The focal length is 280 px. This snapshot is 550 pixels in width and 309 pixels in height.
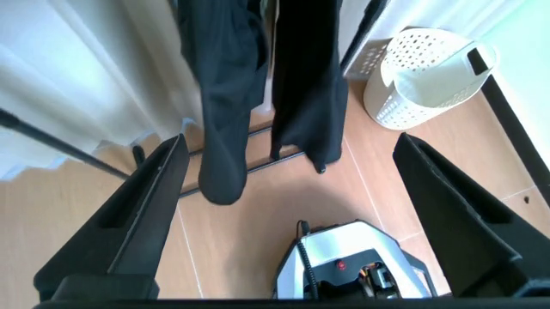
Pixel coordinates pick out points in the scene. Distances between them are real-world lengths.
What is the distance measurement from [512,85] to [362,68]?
72.9cm

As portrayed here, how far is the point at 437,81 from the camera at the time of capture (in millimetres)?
1313

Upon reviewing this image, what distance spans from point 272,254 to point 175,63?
0.832 metres

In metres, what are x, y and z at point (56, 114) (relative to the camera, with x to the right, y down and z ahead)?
(-0.685, -0.128, 0.877)

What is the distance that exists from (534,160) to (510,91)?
0.353 metres

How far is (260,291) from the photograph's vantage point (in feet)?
3.691

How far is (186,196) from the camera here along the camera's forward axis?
1.234 meters

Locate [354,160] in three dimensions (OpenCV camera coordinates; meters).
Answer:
(0.395, 0.025, 1.337)

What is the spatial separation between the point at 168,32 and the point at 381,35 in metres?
0.812

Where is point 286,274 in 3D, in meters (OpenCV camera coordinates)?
(0.053, 0.434, 1.009)

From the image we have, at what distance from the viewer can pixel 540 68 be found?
1.197 m

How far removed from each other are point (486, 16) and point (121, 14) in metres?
1.411

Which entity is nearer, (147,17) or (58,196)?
(147,17)

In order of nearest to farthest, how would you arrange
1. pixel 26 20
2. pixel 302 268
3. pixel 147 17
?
pixel 26 20, pixel 147 17, pixel 302 268

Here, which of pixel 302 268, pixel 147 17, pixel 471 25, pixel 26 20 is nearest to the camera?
pixel 26 20

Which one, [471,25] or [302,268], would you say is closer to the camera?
[302,268]

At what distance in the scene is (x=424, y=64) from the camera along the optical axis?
1335 millimetres

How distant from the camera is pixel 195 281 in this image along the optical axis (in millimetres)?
1124

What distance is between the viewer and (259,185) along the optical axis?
4.174 feet

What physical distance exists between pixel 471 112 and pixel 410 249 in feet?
2.669

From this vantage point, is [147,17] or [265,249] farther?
[265,249]

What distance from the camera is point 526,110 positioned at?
1307mm

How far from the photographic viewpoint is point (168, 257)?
3.779ft
